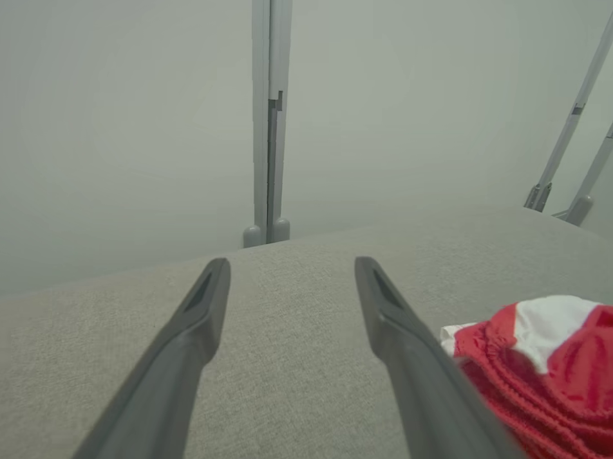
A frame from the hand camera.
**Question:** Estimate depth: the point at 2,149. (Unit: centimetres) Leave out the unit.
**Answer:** 42.7

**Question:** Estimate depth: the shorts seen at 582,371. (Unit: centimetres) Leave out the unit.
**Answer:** 18.6

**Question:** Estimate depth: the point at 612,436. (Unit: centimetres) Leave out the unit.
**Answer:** 15.4

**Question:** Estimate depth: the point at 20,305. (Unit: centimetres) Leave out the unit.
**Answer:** 26.7

